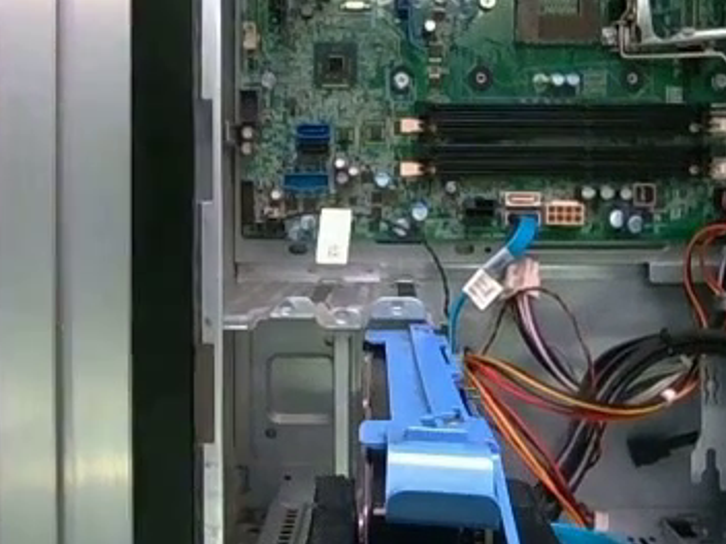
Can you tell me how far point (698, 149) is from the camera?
1.274 ft

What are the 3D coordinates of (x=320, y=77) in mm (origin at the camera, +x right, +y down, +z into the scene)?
(-21, -96, 395)

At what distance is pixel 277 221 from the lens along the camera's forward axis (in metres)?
0.402

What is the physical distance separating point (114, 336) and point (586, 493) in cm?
25.7

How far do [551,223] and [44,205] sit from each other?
0.258m

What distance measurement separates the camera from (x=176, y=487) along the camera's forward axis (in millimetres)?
256

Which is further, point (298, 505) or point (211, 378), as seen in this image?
point (298, 505)

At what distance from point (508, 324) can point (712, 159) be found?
0.126 metres

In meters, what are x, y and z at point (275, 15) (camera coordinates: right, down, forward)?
(-0.043, -0.126, 0.392)

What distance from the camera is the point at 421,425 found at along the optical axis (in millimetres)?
165

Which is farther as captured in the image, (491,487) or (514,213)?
(514,213)

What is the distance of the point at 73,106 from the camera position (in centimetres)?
41.7

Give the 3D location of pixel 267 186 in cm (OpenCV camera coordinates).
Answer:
(-4.7, -4.2, 40.0)

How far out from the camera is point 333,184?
0.399 metres

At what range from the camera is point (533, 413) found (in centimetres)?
41.3

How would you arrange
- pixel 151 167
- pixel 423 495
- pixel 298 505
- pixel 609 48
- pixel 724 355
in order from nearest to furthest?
pixel 423 495, pixel 151 167, pixel 724 355, pixel 609 48, pixel 298 505

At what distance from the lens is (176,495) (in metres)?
0.257

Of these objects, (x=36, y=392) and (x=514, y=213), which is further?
(x=36, y=392)

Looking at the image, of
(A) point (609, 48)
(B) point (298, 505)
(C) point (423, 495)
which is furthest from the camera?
(B) point (298, 505)

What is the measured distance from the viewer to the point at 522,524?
0.136 metres

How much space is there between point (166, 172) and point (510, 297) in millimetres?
207

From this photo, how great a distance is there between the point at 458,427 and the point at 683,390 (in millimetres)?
245

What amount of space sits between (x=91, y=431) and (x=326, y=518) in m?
0.327
